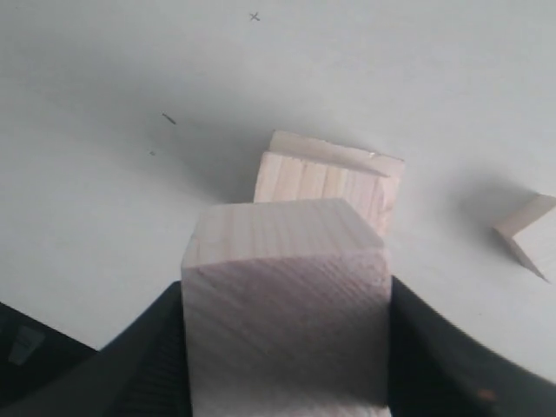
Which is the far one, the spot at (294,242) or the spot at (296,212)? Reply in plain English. It would be the spot at (296,212).
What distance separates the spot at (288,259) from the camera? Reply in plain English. 0.095 m.
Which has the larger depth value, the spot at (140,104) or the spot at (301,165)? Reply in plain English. The spot at (140,104), by depth.
